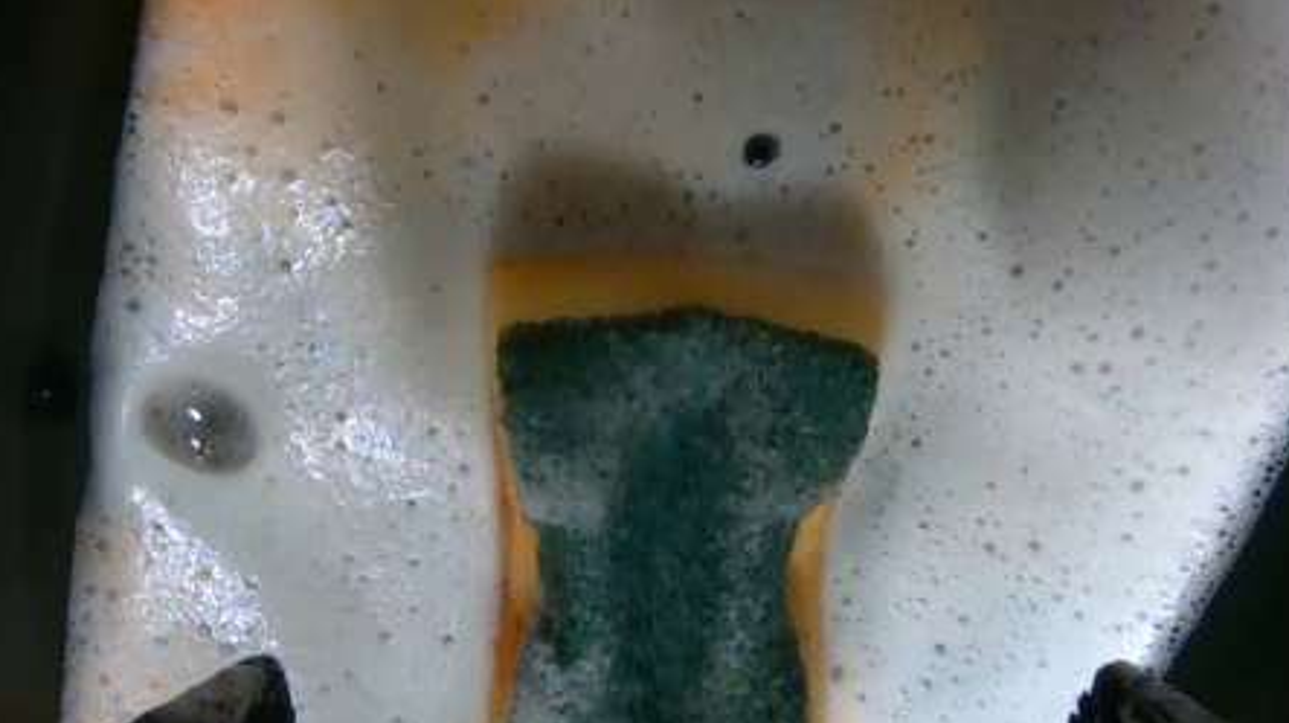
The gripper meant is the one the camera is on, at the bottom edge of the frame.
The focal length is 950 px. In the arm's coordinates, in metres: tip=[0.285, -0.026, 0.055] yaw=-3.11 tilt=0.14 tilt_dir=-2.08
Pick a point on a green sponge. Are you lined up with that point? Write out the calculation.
Green sponge: at (674, 553)
Going straight down, the gripper lands at: (660, 534)
Offset right in the picture ≈ 0.002 m
Offset up in the picture ≈ -0.003 m
Picture right, in the arm's axes = (cos(yaw), sin(yaw)) = (cos(-3.11), sin(-3.11)) = (-1.000, -0.032)
Picture up, in the arm's axes = (-sin(yaw), cos(yaw)) = (0.032, -1.000)
Move = offset right · picture right + offset up · picture up = 0.002 · (-1.000, -0.032) + (-0.003) · (0.032, -1.000) = (-0.002, 0.003) m
New position = tip + move = (0.285, -0.026) + (-0.002, 0.003) = (0.283, -0.023) m
Distance to move = √((-0.002)² + 0.003²) = 0.004 m
Lined up (within 0.02 m)? 0.004 < 0.02, so yes
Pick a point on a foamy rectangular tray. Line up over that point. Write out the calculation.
Foamy rectangular tray: at (7, 323)
Going straight down, the gripper lands at: (660, 534)
Offset right in the picture ≈ -0.098 m
Offset up in the picture ≈ 0.022 m
Picture right, in the arm's axes = (cos(yaw), sin(yaw)) = (cos(-3.11), sin(-3.11)) = (-1.000, -0.032)
Picture up, in the arm's axes = (-sin(yaw), cos(yaw)) = (0.032, -1.000)
Move = offset right · picture right + offset up · picture up = -0.098 · (-1.000, -0.032) + 0.022 · (0.032, -1.000) = (0.099, -0.019) m
New position = tip + move = (0.285, -0.026) + (0.099, -0.019) = (0.384, -0.045) m
Distance to move = √(0.099² + (-0.019)²) = 0.101 m
Lined up before moving (within 0.02 m)? 0.101 ≥ 0.02, so no
